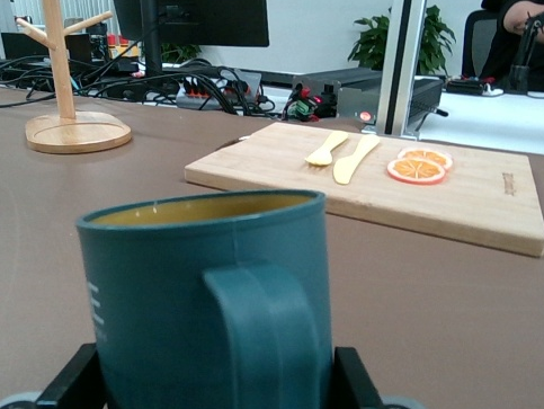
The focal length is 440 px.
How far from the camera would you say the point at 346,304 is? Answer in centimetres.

27.5 cm

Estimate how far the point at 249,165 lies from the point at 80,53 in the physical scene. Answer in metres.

0.845 m

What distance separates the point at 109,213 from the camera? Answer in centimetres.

13.9 cm

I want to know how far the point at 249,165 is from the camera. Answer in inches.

18.3 in

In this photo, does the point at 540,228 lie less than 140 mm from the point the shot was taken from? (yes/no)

no

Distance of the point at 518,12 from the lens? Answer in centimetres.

176.1 cm

